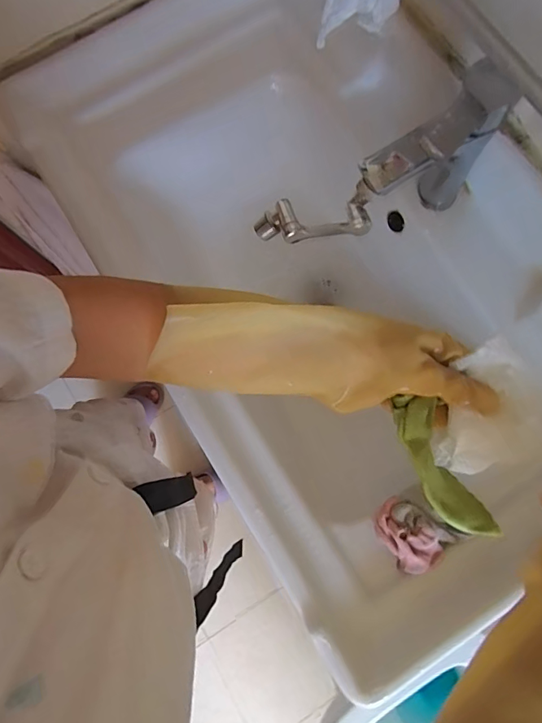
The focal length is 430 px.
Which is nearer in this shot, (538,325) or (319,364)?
(319,364)

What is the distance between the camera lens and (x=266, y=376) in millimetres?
331

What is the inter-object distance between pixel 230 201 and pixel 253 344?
0.428 metres

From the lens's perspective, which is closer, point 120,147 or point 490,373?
point 490,373

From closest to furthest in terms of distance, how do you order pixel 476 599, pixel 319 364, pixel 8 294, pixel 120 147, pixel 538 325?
1. pixel 8 294
2. pixel 319 364
3. pixel 476 599
4. pixel 538 325
5. pixel 120 147

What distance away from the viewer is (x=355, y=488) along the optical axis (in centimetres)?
48.3

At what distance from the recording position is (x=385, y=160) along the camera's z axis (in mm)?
461

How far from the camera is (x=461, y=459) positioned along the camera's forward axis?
37.2cm

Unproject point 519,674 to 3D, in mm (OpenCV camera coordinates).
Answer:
(155, 195, 269)

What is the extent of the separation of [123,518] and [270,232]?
0.997ft

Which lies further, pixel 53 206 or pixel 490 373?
pixel 53 206

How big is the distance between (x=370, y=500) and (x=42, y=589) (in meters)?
0.335

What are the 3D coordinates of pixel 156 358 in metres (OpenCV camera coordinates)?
(-0.077, -0.002, 0.288)

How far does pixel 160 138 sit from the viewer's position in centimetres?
56.7

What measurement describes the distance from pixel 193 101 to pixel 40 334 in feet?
1.503

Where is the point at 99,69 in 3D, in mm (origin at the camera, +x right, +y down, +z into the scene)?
(-222, -378, 560)

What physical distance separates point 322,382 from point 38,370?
0.196 m

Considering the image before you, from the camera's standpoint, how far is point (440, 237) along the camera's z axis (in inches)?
24.78

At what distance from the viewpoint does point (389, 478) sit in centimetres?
47.8

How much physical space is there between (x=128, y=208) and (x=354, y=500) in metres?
0.500

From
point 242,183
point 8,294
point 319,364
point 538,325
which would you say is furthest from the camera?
point 242,183

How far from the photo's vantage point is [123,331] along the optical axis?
276mm

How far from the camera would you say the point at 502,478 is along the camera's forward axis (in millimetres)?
469
